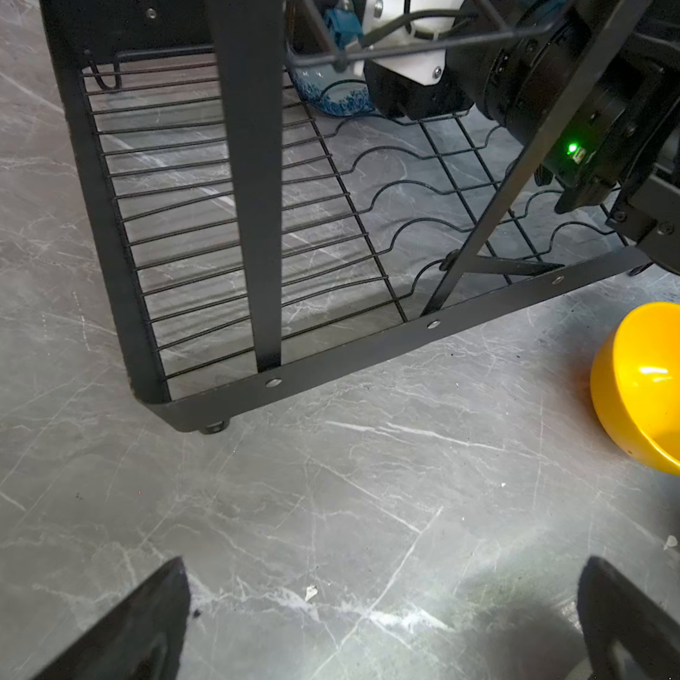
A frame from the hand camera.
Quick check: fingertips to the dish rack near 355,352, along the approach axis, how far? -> About 5.5 inches.
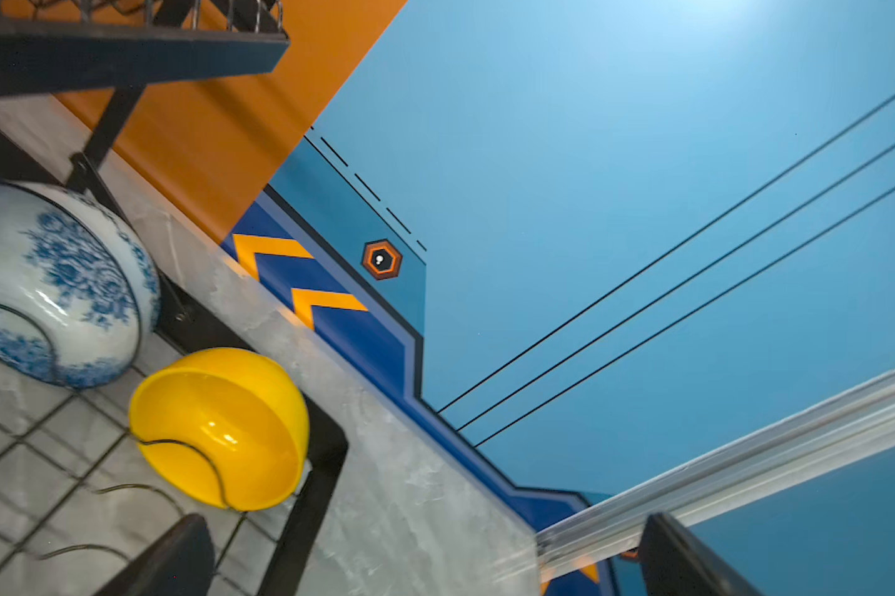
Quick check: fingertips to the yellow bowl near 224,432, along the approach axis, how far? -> About 6.6 inches.
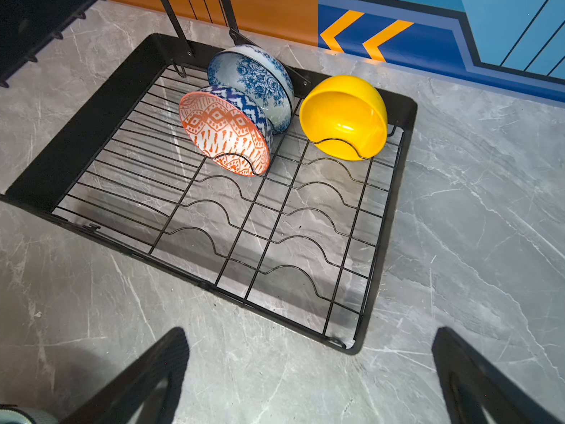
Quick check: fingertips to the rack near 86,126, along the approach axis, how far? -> About 10.5 inches.
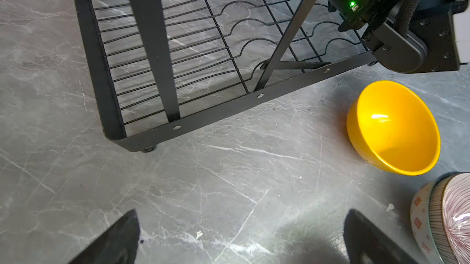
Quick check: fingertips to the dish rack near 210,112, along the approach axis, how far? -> About 5.3 inches.
